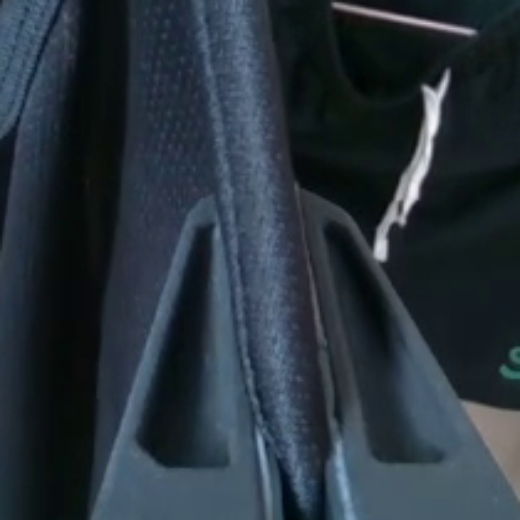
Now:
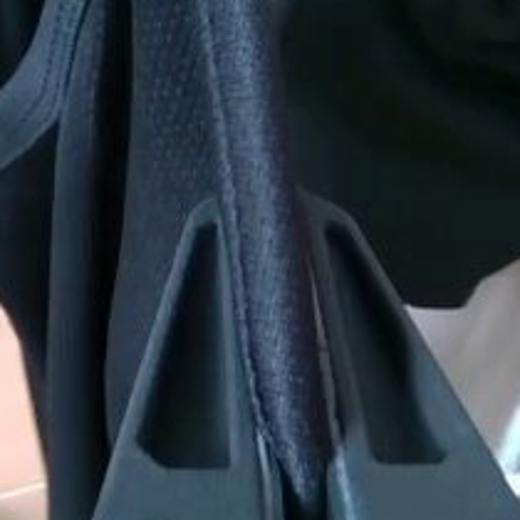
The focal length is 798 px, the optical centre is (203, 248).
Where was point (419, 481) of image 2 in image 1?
on the gripper
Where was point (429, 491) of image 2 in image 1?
on the gripper
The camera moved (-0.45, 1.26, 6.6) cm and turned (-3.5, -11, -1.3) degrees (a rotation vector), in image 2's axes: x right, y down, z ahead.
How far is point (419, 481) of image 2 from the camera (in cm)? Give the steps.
Same point in image 1: it moves with the camera, so can't triangulate
Estimated depth ≈ 8.5 cm
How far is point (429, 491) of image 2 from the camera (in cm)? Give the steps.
Same point in image 1: it moves with the camera, so can't triangulate
Estimated depth ≈ 8.4 cm
